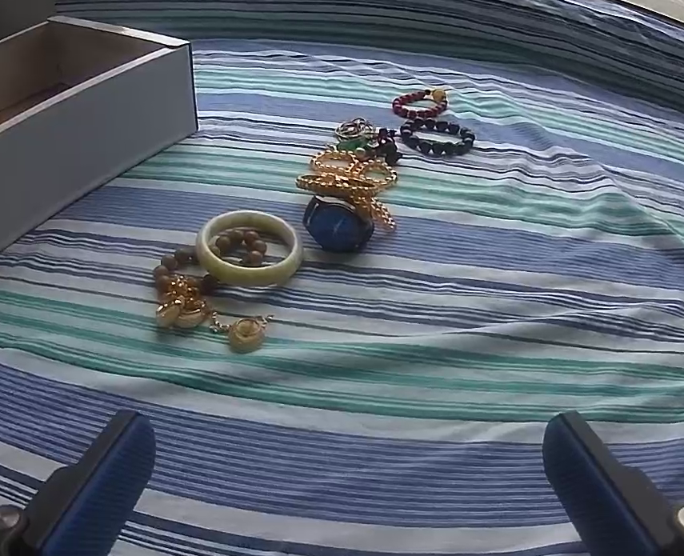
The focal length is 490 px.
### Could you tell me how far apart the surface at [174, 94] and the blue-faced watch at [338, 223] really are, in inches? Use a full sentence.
In the real scene, the surface at [174, 94] and the blue-faced watch at [338, 223] are separated by 8.9 inches, point to point.

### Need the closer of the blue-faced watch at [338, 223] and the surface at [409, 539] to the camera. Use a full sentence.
Checking the blue-faced watch at [338, 223] against the surface at [409, 539], the one with less depth is the surface at [409, 539].

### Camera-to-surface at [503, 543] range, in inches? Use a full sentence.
From the viewpoint of this photo, the surface at [503, 543] is 8.7 inches away.

